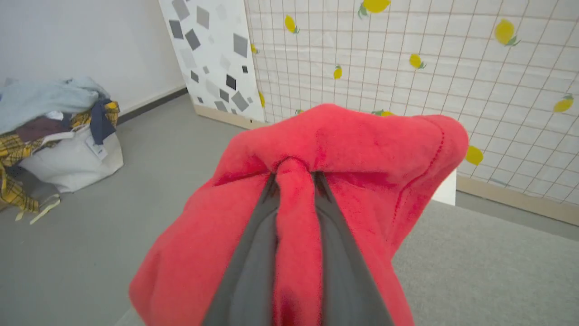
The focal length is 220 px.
<question>How much is the distance from the surface at column 496, row 213 to the surface at column 421, row 34, in cm?</question>
<answer>~61.4 cm</answer>
<question>From the camera's point of view, is the surface at column 398, row 41 or the surface at column 310, row 192 farther away?</question>
<answer>the surface at column 398, row 41</answer>
<question>how far away is the surface at column 496, row 213 from the camera in this shot
Answer in cm.</question>
<answer>~69.6 cm</answer>
<question>Which sits closer to the camera, the surface at column 421, row 34 or the surface at column 91, row 197, in this frame?</question>
<answer>the surface at column 421, row 34</answer>
